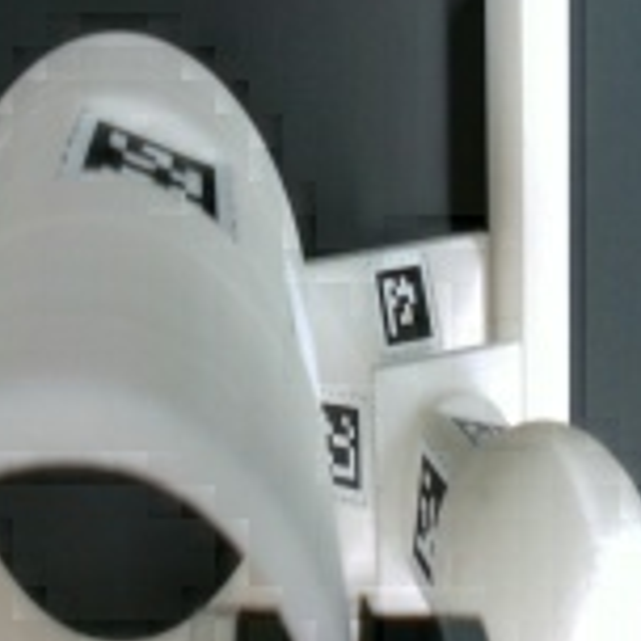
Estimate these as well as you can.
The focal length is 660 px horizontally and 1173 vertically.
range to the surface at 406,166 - 293 millimeters
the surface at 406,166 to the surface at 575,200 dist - 82 millimeters
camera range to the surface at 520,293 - 280 millimeters
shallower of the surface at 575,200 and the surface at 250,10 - The surface at 250,10
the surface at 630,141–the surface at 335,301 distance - 148 millimeters
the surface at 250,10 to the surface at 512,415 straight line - 136 millimeters
